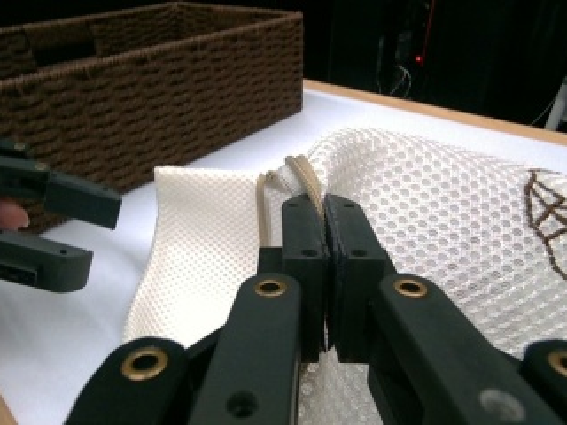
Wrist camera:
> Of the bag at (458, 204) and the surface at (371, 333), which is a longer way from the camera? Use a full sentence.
Of the bag at (458, 204) and the surface at (371, 333), the one farther from the camera is the bag at (458, 204).
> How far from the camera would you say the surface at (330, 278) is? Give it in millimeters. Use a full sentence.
The surface at (330, 278) sits 87mm from the camera.
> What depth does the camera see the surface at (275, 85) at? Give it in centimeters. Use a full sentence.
The surface at (275, 85) appears at a camera distance of 46.2cm.
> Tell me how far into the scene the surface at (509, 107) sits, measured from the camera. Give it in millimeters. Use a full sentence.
In this image, the depth of the surface at (509, 107) is roughly 1584mm.
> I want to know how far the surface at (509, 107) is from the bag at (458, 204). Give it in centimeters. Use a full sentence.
The Euclidean distance from the surface at (509, 107) to the bag at (458, 204) measures 169.0cm.
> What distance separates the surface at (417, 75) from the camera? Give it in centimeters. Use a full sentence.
The distance from the camera to the surface at (417, 75) is 177.2cm.
